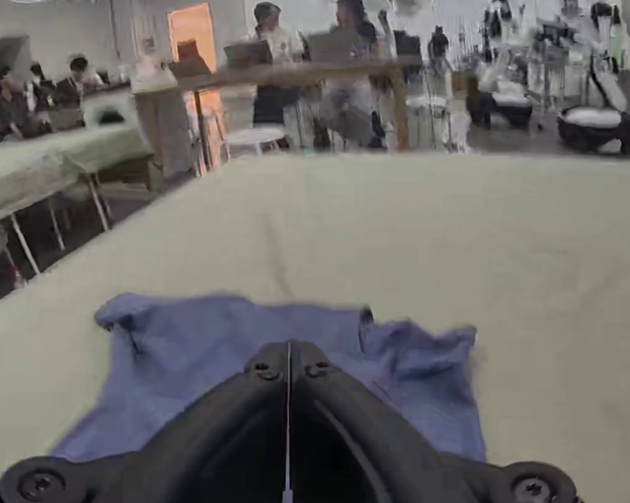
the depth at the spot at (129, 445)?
24.7 cm

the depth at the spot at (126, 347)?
33.5 cm

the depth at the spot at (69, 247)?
157.8 cm

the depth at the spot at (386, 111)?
240.9 cm

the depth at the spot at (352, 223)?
61.0 cm

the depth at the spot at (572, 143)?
232.0 cm

